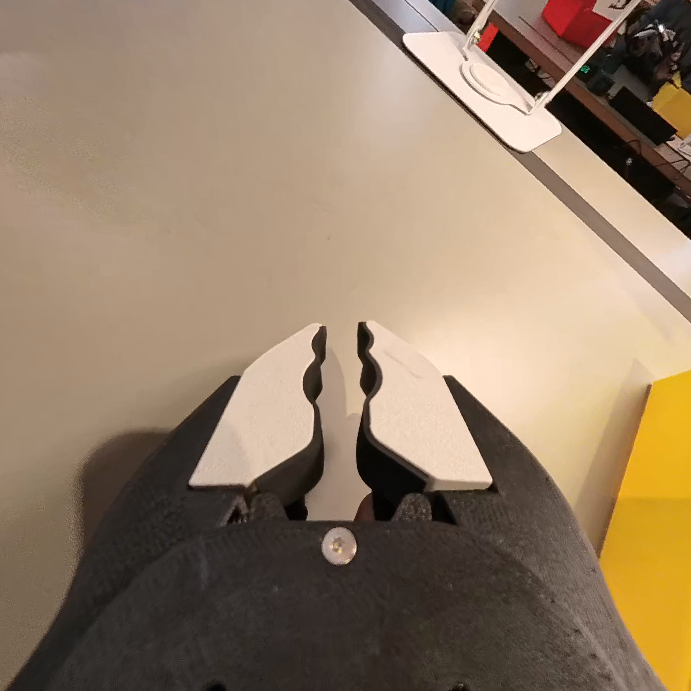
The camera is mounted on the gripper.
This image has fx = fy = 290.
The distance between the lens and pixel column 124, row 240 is 167 millimetres.
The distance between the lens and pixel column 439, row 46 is 405 millimetres.
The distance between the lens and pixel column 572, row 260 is 302 millimetres.
